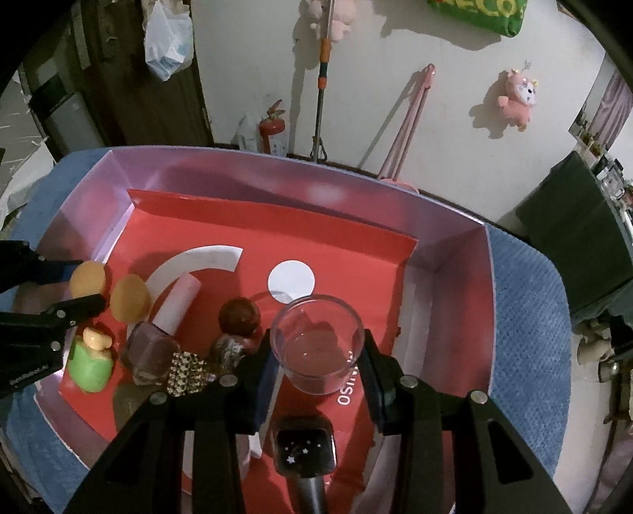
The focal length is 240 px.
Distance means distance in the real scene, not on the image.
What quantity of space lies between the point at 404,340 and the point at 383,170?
44.84 inches

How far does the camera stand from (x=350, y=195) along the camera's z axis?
13.9 cm

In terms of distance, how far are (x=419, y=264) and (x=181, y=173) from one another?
19.5 cm

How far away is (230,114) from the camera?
1039 mm

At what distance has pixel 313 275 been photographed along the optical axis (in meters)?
0.17

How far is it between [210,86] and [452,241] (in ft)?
4.50

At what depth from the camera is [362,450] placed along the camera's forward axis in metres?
0.12

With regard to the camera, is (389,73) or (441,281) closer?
(441,281)

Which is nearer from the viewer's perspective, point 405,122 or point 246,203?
point 246,203

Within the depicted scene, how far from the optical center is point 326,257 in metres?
0.17

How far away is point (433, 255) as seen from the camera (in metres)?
0.15

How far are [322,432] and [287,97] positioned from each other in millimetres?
1206

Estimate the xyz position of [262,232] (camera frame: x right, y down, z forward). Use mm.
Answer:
(-42, -32, 179)

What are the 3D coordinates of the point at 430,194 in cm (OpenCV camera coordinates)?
(60.0, -42.6, 114.1)

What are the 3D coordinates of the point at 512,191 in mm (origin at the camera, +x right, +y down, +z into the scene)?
(1002, -428, 890)

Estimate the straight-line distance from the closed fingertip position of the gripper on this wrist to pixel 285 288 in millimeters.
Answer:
51

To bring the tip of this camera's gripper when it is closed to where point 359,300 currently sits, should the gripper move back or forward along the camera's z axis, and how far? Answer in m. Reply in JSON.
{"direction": "forward", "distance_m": 0.032}

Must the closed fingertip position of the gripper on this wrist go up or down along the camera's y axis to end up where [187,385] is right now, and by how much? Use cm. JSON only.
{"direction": "down", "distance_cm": 2.8}

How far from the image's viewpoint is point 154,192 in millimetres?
166

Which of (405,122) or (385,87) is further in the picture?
(405,122)

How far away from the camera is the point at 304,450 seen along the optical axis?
4.02 inches

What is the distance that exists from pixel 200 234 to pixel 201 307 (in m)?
0.06

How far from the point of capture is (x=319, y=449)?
103mm

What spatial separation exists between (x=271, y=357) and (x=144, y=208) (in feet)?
0.65

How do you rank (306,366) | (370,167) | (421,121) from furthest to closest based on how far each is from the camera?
(370,167) → (421,121) → (306,366)

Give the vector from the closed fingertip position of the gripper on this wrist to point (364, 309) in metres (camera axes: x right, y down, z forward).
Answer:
(0.031, -0.013, 0.030)

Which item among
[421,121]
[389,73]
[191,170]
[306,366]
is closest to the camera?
[306,366]
